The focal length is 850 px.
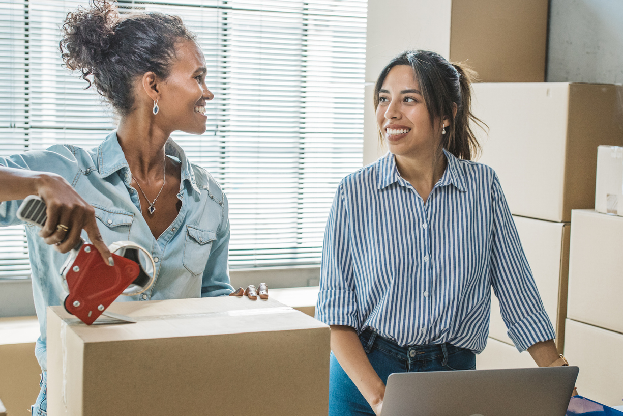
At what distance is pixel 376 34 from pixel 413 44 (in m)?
0.31

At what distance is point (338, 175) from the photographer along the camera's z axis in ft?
14.3

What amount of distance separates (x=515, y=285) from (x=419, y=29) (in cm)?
175

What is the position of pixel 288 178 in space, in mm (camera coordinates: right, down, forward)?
(-117, -146, 4247)

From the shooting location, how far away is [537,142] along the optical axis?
2.94 metres

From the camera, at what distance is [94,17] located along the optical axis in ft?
6.14

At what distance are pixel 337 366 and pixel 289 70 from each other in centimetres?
240

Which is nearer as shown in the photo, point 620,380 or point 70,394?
point 70,394

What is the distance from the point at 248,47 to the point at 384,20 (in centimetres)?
70

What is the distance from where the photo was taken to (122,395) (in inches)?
46.6

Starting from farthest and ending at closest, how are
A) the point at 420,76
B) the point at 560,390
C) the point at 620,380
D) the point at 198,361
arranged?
1. the point at 620,380
2. the point at 420,76
3. the point at 560,390
4. the point at 198,361

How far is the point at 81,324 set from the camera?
127cm

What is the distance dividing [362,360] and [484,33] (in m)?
1.91

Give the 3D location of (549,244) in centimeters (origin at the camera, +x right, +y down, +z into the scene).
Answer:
(81, 12, 290)

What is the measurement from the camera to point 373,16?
3.88 metres

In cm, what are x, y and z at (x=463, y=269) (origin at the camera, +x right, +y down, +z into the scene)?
(36, 15, 202)

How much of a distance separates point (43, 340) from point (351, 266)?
2.47ft

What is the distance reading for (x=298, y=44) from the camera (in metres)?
4.24

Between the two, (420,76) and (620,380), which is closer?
(420,76)

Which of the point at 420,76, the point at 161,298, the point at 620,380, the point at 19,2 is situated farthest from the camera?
the point at 19,2

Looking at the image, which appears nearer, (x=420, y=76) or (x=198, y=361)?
(x=198, y=361)

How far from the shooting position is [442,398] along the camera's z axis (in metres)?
1.40

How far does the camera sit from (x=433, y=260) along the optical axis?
202 cm
